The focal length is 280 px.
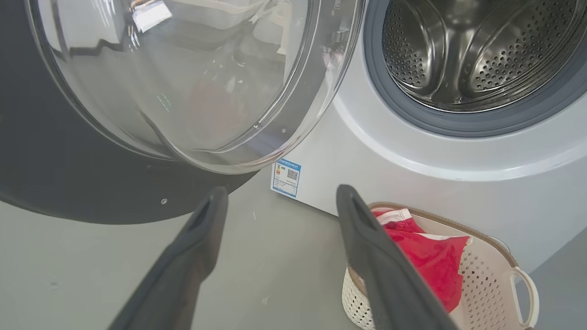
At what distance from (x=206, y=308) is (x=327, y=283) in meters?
0.25

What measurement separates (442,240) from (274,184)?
402 mm

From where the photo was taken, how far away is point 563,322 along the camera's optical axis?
64.3 cm

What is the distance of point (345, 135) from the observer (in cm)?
63.4

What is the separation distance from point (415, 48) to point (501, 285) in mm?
609

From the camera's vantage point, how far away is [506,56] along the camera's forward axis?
0.69 meters

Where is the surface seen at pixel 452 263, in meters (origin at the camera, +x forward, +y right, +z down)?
(0.489, 0.284, 0.177)

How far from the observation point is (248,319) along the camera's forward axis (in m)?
0.49

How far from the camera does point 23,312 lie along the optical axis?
0.41 metres

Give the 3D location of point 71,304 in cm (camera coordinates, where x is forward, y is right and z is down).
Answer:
(44.2, -38.9, 24.6)

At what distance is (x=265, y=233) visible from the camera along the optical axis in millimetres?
639

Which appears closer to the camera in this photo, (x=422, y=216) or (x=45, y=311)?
(x=45, y=311)

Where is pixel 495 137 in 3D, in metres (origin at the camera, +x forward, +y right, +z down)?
(0.488, 0.358, -0.049)

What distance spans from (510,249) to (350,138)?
0.39 m

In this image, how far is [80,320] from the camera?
0.43m

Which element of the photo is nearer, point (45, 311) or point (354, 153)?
point (45, 311)

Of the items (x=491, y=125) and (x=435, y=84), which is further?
(x=435, y=84)

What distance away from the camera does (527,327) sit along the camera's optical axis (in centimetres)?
45.0

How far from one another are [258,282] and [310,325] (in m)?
0.13

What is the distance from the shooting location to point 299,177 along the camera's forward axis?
69.0 cm

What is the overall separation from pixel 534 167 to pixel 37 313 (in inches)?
34.92
